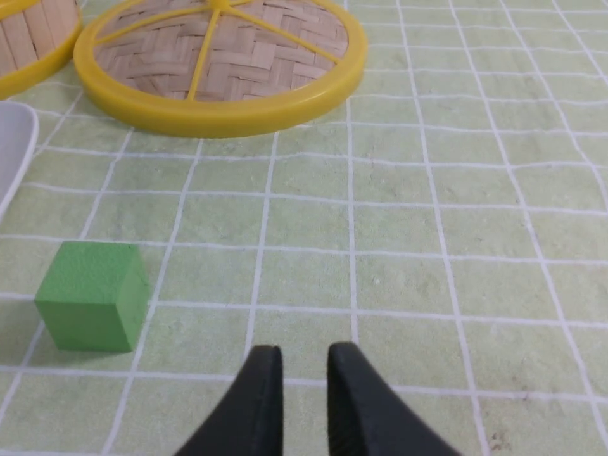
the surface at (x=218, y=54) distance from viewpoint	40 centimetres
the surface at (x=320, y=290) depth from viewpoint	29 centimetres
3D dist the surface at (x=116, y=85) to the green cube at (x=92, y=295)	21 centimetres
